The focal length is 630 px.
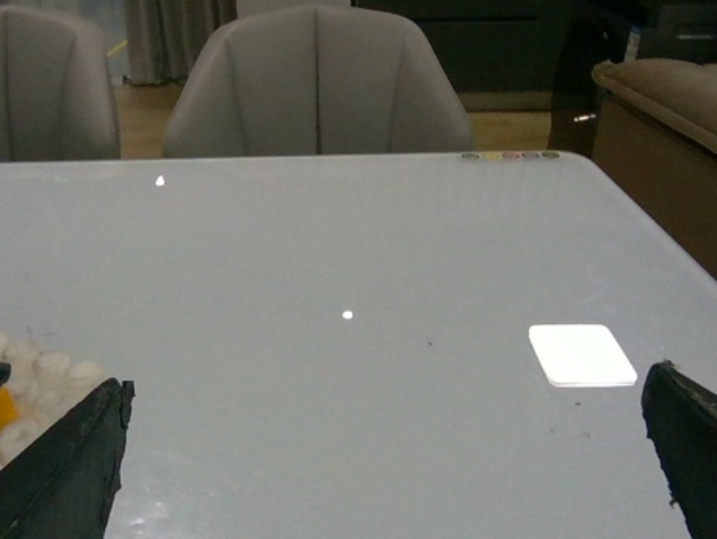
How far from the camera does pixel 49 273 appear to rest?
2.005 feet

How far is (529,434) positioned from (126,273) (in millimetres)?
407

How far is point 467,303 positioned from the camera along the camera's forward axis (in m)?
0.590

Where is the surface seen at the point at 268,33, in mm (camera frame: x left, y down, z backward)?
(144, -376, -972)

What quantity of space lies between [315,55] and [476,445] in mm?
724

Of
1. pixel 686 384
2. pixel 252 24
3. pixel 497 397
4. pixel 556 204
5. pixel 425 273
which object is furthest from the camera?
pixel 252 24

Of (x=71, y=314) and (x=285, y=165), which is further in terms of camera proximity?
(x=285, y=165)

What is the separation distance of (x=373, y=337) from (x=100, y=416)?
1.505 feet

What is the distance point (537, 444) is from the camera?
446mm

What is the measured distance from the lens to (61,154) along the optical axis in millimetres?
956

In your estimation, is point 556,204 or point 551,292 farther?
point 556,204

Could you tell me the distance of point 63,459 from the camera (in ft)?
0.253

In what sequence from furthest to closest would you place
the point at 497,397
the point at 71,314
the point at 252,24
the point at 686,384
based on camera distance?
1. the point at 252,24
2. the point at 71,314
3. the point at 497,397
4. the point at 686,384

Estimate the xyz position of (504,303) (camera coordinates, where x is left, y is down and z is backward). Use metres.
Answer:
(-0.135, 0.031, -0.592)

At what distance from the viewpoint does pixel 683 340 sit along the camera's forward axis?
21.71 inches

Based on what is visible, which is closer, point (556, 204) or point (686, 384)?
point (686, 384)

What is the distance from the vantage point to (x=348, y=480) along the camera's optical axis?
412 millimetres

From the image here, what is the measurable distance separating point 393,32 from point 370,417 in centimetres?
72.5

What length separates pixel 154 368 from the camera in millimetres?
494

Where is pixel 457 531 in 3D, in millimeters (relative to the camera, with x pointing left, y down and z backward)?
(-59, 157, -385)

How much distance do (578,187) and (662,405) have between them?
76.9 cm

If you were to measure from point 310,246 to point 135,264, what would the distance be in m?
0.185

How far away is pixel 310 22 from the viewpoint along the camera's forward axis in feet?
3.225
